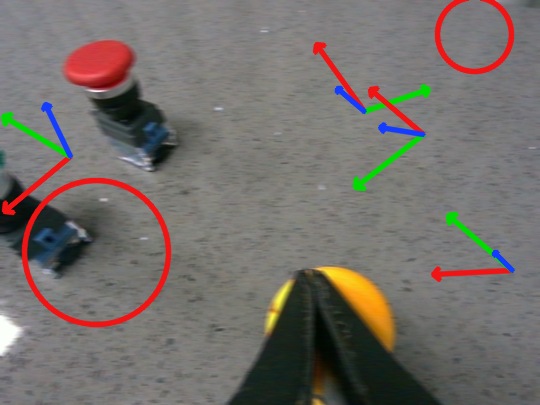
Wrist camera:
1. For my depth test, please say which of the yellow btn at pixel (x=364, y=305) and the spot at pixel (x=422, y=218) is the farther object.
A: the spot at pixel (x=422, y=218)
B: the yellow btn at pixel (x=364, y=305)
A
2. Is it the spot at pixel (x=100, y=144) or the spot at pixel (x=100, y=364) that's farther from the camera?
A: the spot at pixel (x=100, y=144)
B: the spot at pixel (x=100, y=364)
A
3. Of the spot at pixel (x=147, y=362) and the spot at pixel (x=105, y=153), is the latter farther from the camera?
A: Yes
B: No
A
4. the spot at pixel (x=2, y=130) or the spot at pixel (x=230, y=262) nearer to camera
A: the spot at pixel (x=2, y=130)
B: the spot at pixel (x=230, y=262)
B
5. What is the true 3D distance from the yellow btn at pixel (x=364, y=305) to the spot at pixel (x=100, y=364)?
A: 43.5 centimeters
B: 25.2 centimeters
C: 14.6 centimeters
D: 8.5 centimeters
C
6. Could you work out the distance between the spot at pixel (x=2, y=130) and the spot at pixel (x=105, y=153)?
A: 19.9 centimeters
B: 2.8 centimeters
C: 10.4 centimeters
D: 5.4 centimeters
C
